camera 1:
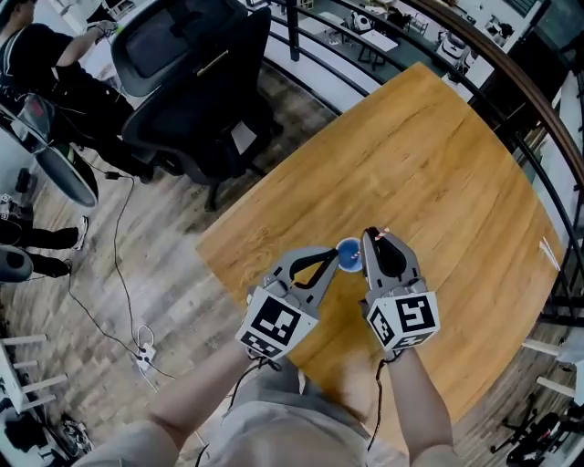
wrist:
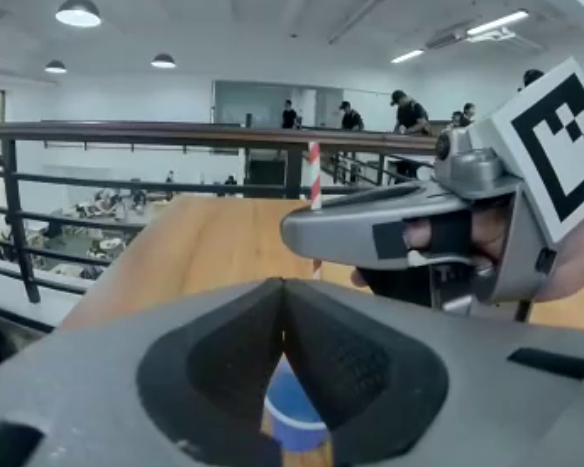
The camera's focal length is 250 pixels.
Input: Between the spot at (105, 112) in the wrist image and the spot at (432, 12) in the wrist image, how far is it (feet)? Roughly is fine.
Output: 26
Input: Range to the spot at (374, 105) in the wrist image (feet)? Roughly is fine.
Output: 19
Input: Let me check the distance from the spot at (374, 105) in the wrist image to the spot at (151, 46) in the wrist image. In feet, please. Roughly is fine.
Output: 20
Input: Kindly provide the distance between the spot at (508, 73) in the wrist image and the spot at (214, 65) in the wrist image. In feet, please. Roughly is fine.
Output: 22
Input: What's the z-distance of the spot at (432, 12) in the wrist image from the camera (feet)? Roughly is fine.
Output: 11
